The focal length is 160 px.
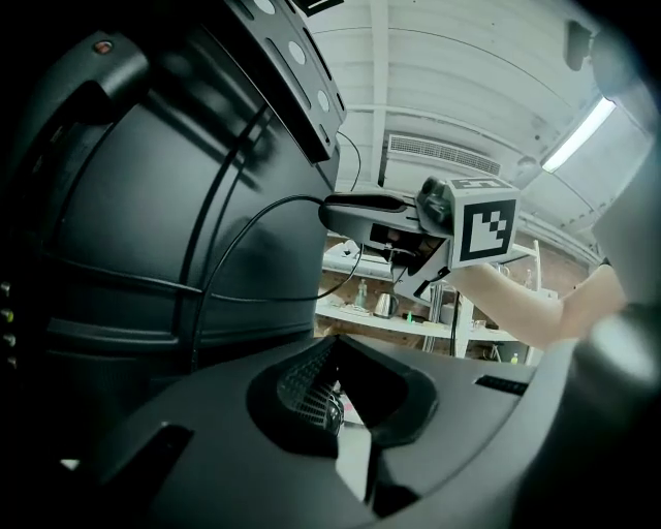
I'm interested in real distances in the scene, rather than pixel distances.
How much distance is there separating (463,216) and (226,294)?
0.753 ft

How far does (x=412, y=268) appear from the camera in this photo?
0.157m

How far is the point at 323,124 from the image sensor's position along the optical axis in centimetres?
15.0

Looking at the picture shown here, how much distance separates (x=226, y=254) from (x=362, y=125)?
1.893 m

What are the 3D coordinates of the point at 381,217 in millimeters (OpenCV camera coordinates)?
(44, -40, 138)

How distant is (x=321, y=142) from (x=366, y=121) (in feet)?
5.687

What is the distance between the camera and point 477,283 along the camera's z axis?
0.477 feet

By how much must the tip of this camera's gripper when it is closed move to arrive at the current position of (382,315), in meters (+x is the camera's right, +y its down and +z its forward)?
(0.403, 0.400, 1.123)

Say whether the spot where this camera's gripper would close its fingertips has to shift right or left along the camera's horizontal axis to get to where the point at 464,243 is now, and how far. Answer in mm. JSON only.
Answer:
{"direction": "right", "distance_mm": 101}

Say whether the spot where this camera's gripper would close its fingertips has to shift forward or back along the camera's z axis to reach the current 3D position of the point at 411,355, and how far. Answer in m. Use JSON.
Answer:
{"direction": "back", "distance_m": 0.041}

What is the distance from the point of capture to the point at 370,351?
0.077m

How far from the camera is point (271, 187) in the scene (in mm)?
198

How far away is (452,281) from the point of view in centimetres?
16.8

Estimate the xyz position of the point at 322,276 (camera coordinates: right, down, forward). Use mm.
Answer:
(-132, 190, 1957)

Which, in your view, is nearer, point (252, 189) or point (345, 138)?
point (252, 189)

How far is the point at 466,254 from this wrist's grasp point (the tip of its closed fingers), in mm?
123

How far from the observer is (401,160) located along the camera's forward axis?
1467 mm

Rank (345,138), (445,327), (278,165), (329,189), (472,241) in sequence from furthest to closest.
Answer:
(345,138) → (445,327) → (329,189) → (278,165) → (472,241)

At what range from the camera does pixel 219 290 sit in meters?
0.139

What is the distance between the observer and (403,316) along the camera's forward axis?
158.5 cm

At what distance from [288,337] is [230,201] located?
0.711ft

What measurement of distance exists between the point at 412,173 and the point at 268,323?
204.3cm

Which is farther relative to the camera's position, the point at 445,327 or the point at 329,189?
the point at 445,327

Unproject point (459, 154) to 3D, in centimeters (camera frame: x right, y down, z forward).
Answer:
(128.3, -109.3, 115.2)

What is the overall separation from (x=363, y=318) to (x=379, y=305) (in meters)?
0.229

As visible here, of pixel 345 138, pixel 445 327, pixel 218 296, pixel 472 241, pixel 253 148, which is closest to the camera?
pixel 472 241

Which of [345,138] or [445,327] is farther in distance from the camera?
[345,138]
